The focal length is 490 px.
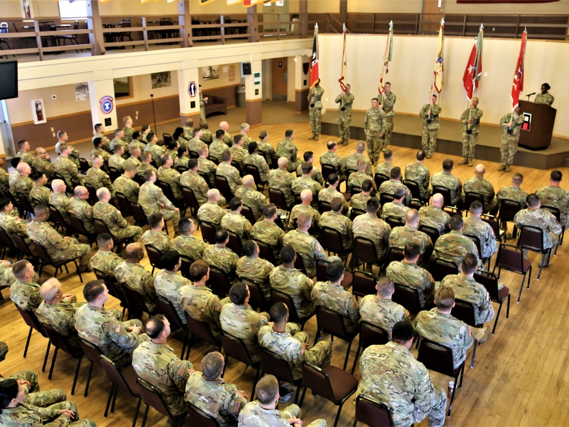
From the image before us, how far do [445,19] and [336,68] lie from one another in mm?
3828

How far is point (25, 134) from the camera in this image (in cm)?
1409

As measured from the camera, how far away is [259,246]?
21.2 feet

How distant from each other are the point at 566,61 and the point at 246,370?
12.4 meters

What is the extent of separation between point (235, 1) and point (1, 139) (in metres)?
6.15

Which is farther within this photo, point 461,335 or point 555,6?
point 555,6

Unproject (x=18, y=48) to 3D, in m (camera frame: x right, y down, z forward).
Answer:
(-6.93, -4.30, 12.49)

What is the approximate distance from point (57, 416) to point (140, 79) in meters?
14.6

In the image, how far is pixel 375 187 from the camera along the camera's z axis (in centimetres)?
880

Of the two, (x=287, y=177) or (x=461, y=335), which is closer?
(x=461, y=335)

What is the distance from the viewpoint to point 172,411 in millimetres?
4136

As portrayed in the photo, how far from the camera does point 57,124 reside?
14.9 metres

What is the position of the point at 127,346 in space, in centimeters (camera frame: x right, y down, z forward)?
(-154, 131, 473)

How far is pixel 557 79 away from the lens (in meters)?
13.3

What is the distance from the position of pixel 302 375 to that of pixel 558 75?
41.0 feet

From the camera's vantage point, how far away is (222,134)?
10537mm

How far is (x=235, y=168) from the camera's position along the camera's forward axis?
9.04m

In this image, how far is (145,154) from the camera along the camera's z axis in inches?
351

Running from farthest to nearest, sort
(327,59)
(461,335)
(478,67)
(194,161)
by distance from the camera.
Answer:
(327,59) → (478,67) → (194,161) → (461,335)

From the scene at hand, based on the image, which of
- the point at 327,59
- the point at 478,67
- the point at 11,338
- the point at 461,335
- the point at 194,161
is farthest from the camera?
the point at 327,59

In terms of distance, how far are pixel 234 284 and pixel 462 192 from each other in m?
5.45

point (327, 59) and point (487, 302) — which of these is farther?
point (327, 59)

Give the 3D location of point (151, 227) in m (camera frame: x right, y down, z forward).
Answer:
(-1.76, 0.19, 6.38)
